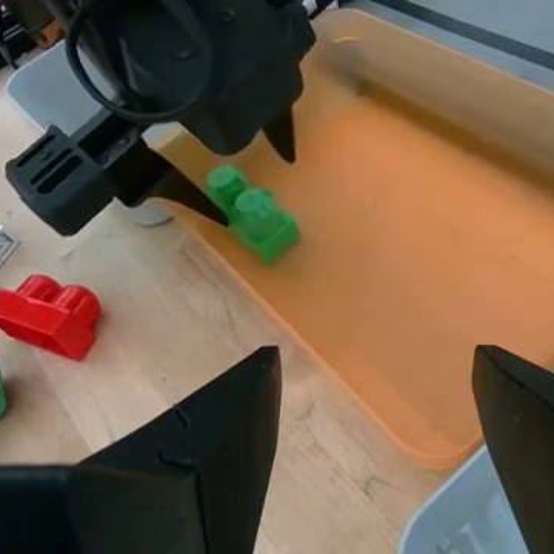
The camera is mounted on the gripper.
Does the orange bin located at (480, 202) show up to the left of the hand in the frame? Nope.
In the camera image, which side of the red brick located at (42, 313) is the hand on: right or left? Right.
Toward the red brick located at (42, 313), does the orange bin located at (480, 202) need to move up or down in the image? Down.
